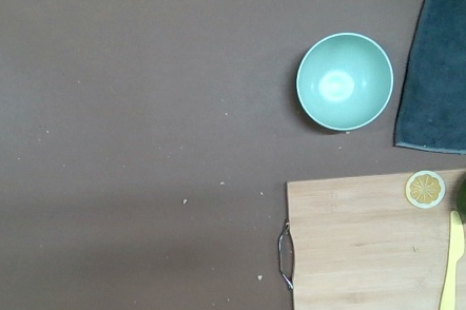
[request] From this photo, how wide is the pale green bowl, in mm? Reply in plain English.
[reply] I'd estimate 134 mm.
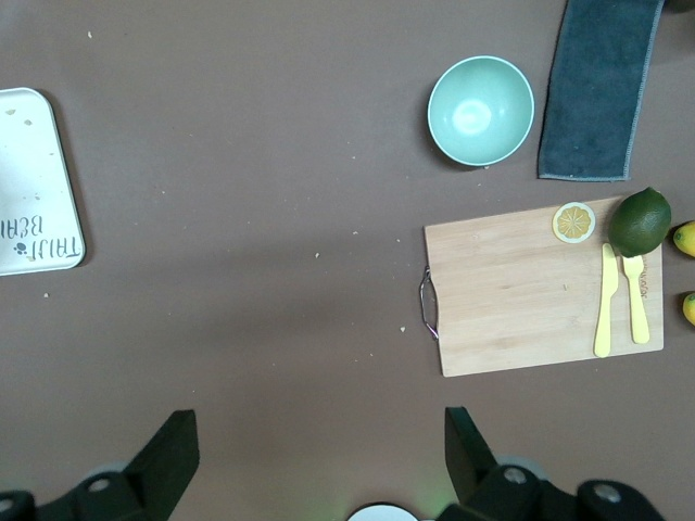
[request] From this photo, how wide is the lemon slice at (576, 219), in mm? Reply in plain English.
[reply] I'd estimate 59 mm.
